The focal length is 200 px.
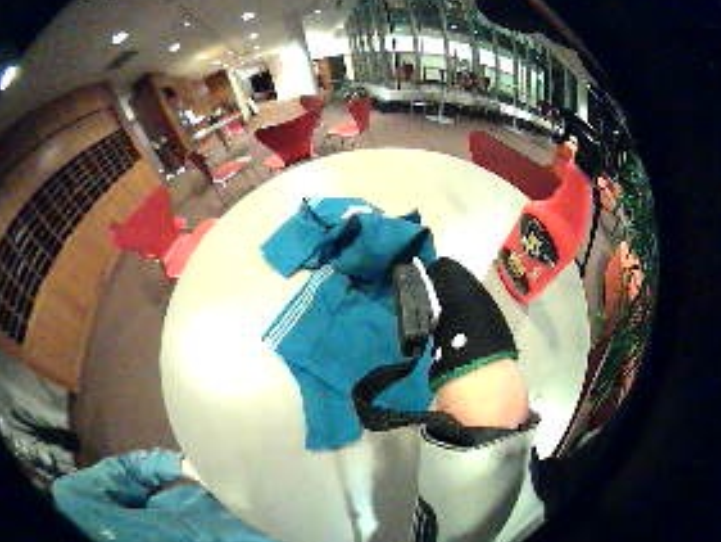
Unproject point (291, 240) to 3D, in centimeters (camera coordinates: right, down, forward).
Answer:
(-14.4, -6.5, 39.7)

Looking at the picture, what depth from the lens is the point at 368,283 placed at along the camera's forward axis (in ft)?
1.10

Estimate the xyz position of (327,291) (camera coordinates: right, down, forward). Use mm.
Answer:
(-55, 35, 331)

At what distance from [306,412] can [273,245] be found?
324 mm

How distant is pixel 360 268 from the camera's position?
33.0 centimetres

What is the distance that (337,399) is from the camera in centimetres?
24.5

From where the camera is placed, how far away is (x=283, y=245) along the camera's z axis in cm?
39.4

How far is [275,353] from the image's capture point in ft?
0.91

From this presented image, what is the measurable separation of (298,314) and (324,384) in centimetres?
11.8

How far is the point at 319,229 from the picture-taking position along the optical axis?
402 mm

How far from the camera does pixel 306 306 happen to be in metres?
0.32

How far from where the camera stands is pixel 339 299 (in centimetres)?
32.6

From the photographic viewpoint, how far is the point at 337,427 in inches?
8.65

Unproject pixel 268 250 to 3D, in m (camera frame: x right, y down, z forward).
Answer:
(-0.195, -0.044, 0.392)
